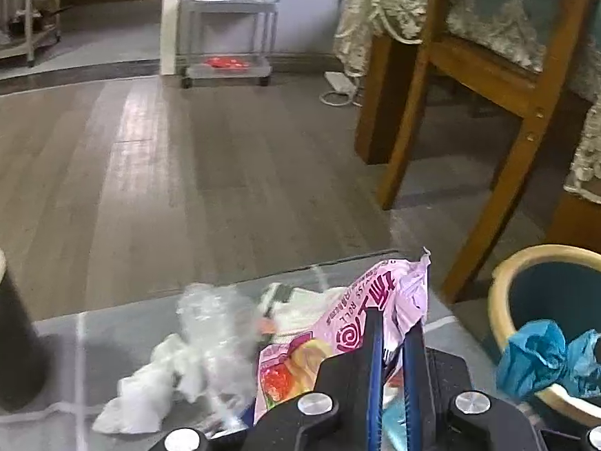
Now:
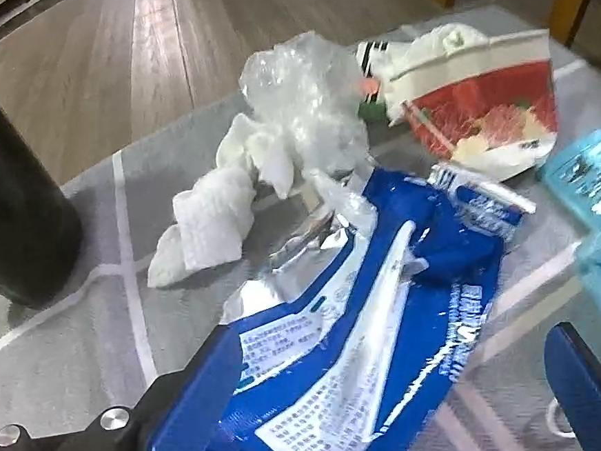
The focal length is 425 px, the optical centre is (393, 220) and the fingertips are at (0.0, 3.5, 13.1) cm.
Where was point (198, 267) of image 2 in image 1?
[130, 432]
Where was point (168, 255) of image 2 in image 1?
[111, 416]
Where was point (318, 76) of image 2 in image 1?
[228, 324]
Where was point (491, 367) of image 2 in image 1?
out of view
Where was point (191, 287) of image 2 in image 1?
[122, 439]
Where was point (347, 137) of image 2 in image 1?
[239, 374]
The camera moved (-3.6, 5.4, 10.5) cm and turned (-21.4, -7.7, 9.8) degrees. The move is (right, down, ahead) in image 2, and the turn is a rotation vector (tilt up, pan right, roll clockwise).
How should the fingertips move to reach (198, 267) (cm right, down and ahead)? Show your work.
Match in image 1: (130, 432)
Lens distortion: too large to triangulate
Estimated depth ≈ 18.6 cm
Right of the camera ≈ -9.3 cm
Down from the camera ≈ 2.2 cm
From the fingertips = (right, down, depth) - fingertips = (-9.3, 2.2, 18.6) - (0.0, 3.5, 13.1) = (-9.3, -1.3, 5.5) cm
Between the fingers? no
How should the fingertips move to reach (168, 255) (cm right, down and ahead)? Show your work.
Match in image 1: (111, 416)
Lens distortion: too large to triangulate
Estimated depth ≈ 18.8 cm
Right of the camera ≈ -11.1 cm
Down from the camera ≈ 1.7 cm
From the fingertips = (right, down, depth) - fingertips = (-11.1, 1.7, 18.8) - (0.0, 3.5, 13.1) = (-11.1, -1.8, 5.7) cm
Between the fingers? no
